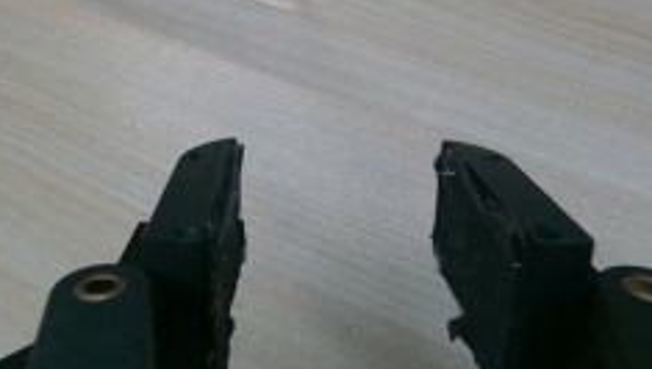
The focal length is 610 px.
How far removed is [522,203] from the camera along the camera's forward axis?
8.1 centimetres

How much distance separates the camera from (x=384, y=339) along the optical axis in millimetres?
141

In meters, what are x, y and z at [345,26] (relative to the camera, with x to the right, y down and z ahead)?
(0.006, -0.049, 0.184)

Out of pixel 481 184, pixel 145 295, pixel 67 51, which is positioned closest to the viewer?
pixel 145 295

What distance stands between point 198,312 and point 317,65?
0.115 metres

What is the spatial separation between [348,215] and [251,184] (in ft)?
0.090

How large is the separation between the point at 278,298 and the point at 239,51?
78mm

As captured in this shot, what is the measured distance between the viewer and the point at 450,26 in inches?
7.12

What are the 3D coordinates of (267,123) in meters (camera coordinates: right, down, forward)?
(-0.017, -0.017, 0.169)

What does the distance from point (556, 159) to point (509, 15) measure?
0.050 metres

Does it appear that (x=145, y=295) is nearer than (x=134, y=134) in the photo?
Yes

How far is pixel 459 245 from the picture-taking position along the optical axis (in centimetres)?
9.3

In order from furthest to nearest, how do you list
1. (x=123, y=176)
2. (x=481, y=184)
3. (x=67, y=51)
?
(x=67, y=51), (x=123, y=176), (x=481, y=184)

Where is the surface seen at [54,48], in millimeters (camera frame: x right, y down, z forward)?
(-88, -44, 187)

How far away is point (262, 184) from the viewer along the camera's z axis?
0.527ft

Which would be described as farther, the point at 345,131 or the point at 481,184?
the point at 345,131

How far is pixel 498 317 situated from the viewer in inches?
3.15

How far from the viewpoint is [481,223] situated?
0.084m

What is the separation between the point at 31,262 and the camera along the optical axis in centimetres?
15.5

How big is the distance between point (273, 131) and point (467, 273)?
0.090 metres

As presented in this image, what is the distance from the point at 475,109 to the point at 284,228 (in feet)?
0.203

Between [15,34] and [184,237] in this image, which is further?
[15,34]

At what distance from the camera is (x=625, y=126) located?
162 mm
